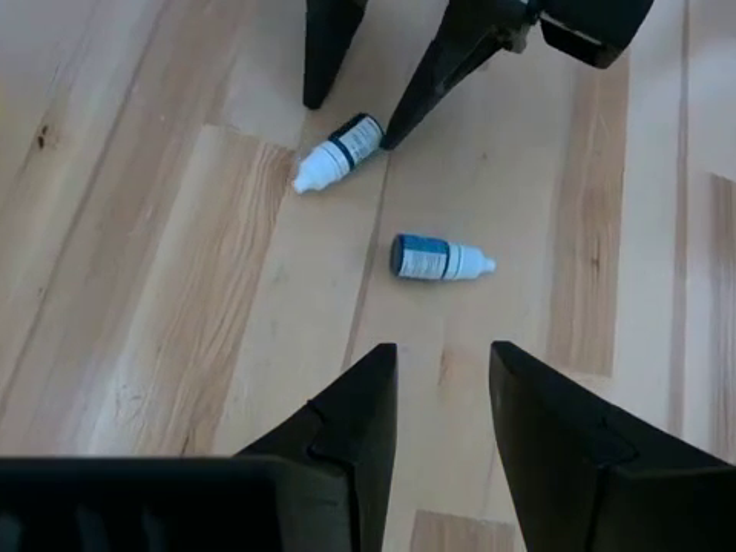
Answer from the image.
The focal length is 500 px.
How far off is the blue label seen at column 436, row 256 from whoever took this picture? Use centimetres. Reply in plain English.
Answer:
From the lens, the blue label seen at column 436, row 256 is about 22 centimetres away.
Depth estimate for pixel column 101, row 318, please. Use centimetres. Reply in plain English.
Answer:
Pixel column 101, row 318 has a depth from the camera of 20 centimetres.
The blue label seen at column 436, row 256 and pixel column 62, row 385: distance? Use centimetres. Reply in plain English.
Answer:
From the blue label seen at column 436, row 256 to pixel column 62, row 385 it is 16 centimetres.
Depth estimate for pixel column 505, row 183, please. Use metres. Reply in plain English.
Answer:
Pixel column 505, row 183 has a depth from the camera of 0.26 metres.
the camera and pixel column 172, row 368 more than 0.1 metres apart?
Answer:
Yes
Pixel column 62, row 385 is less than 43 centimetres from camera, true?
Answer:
Yes
